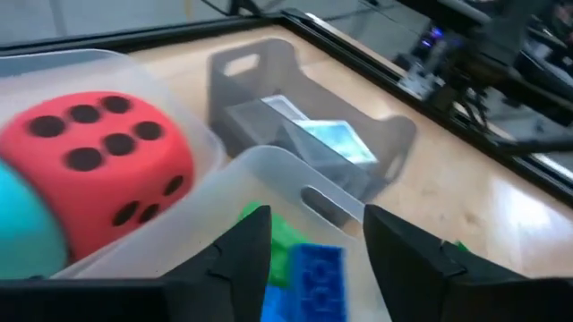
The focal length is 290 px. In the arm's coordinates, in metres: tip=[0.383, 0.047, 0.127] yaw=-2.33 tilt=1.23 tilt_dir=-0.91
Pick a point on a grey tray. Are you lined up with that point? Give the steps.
Grey tray: pixel (393, 134)
Spot straight below the gripper: below the image
Error right in the image ≈ 0.137 m
Error up in the image ≈ 0.196 m
Image right, in the arm's axes = (cos(yaw), sin(yaw)) = (cos(-2.33), sin(-2.33)) = (-0.688, -0.725)
Image up, in the arm's axes = (-sin(yaw), cos(yaw)) = (0.725, -0.688)
Move = error right × image right + error up × image up = 0.137 × (-0.688, -0.725) + 0.196 × (0.725, -0.688) = (0.048, -0.234) m
Target = tip + move = (0.383, 0.047) + (0.048, -0.234) = (0.431, -0.187) m
Distance to move = √(0.048² + (-0.234)²) = 0.239 m
Lined up (within 0.02 m)? 0.239 ≥ 0.02, so no
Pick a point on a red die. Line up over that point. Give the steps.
Red die: pixel (98, 170)
Spot straight below the gripper: below the image
Error right in the image ≈ -0.094 m
Error up in the image ≈ 0.036 m
Image right, in the arm's axes = (cos(yaw), sin(yaw)) = (cos(-2.33), sin(-2.33)) = (-0.688, -0.725)
Image up, in the arm's axes = (-sin(yaw), cos(yaw)) = (0.725, -0.688)
Move = error right × image right + error up × image up = -0.094 × (-0.688, -0.725) + 0.036 × (0.725, -0.688) = (0.091, 0.043) m
Target = tip + move = (0.383, 0.047) + (0.091, 0.043) = (0.474, 0.090) m
Distance to move = √(0.091² + 0.043²) = 0.101 m
Lined up before moving (within 0.02 m)? 0.101 ≥ 0.02, so no
